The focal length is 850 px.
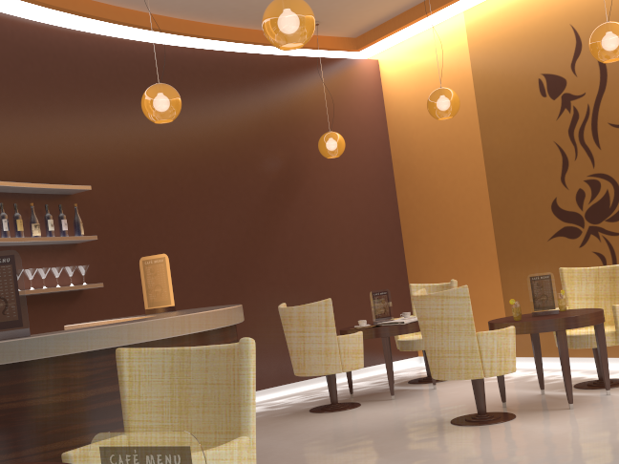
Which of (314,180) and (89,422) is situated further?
(314,180)

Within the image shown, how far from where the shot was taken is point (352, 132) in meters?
10.2

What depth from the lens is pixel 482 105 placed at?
363 inches

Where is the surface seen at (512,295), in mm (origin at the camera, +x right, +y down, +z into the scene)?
(2150, 676, 9052)

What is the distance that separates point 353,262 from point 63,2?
440 cm

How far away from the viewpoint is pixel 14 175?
7.04 metres

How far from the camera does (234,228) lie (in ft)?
29.7

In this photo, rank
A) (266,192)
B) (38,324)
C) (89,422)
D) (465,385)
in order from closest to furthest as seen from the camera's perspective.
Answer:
1. (89,422)
2. (38,324)
3. (465,385)
4. (266,192)

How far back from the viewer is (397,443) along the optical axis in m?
5.81

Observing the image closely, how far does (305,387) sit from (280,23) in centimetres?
564

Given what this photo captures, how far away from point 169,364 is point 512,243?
624 centimetres

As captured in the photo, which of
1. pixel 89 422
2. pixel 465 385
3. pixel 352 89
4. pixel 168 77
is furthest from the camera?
pixel 352 89

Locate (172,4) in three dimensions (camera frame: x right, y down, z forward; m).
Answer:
(-1.32, -2.19, 8.18)

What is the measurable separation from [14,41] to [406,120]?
4755 mm

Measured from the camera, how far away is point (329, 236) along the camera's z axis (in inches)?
388

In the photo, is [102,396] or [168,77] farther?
[168,77]

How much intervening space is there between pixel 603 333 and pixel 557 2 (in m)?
3.42

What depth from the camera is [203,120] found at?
8964mm

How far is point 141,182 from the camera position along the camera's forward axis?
827cm

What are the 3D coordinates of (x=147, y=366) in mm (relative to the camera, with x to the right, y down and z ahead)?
(-654, 542, 3385)

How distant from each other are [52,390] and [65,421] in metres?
0.15

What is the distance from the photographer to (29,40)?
742 cm
